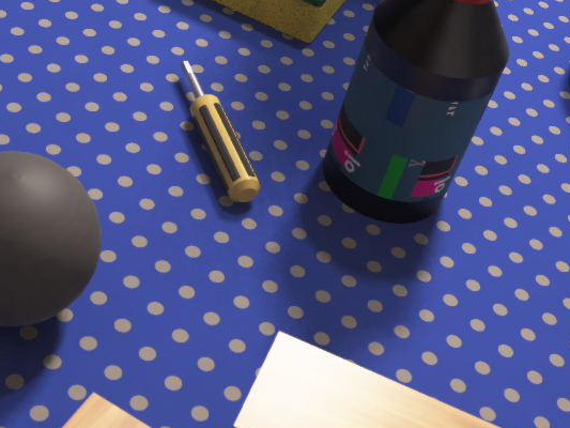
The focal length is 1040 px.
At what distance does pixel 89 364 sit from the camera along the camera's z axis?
15.84 inches

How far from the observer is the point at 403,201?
48.8 centimetres

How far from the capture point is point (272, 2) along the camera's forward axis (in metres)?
0.577

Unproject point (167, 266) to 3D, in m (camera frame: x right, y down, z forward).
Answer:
(-0.051, 0.023, 0.447)

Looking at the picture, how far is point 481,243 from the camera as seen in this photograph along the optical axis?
1.649 feet

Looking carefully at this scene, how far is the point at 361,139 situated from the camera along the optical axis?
0.474 metres

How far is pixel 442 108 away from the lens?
44.9 cm

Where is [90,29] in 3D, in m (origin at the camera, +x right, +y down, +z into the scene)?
(-0.104, -0.098, 0.551)

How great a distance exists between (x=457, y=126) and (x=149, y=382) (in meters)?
0.175

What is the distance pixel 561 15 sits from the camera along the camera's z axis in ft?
2.207

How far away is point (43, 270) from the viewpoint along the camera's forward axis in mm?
368

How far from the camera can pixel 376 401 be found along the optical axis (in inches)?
13.57

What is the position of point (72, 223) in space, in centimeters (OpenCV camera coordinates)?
(-7.7, 0.3, 37.5)

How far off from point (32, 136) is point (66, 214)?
0.402 ft
